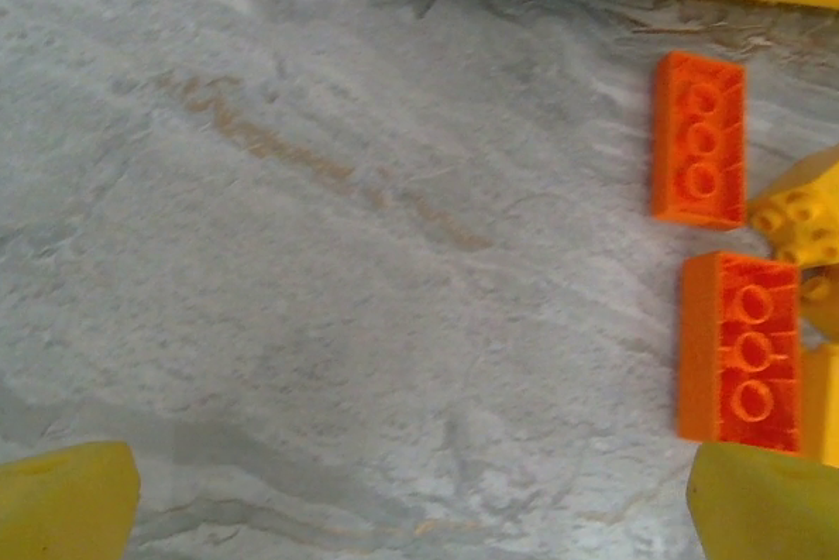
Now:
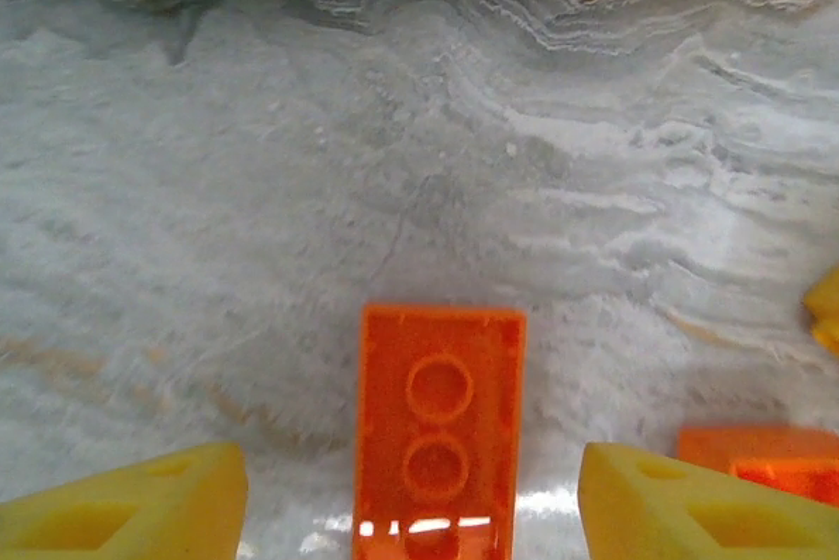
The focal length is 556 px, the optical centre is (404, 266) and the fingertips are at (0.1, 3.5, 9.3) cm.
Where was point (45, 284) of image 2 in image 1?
[326, 119]
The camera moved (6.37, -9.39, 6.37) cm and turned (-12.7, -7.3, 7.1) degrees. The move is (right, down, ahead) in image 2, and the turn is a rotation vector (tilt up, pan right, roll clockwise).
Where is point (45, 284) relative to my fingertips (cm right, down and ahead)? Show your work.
Match in image 1: (326, 119)
Lens distortion: small
With the camera's turn undone = (326, 119) rotated by (12.7, 7.3, -7.1) degrees = (367, -13)
Disparity in x = 367 - 45 = 322 px
Pixels from centre = 367 - 404 = -37 px
Depth = (focal length * move right - pixels from centre * move ahead) / disparity = (556 * 6.37 - (-37) * 6.37) / 322 = (3541.72 - (-235.69)) / 322 = 3777.41 / 322 = 11.7 cm
Right of the camera = (x - centre x) * depth / focal length = (45 - 404) * 11.7 / 556 = -7.6 cm
Down from the camera = (y - centre y) * depth / focal length = (284 - 266) * 11.7 / 556 = 0.4 cm
Offset = (right, down, depth) - fingertips = (-7.6, 0.4, 11.7) - (0.1, 3.5, 9.3) = (-7.7, -3.1, 2.4) cm
If I closed now, would that point be between the fingertips? no
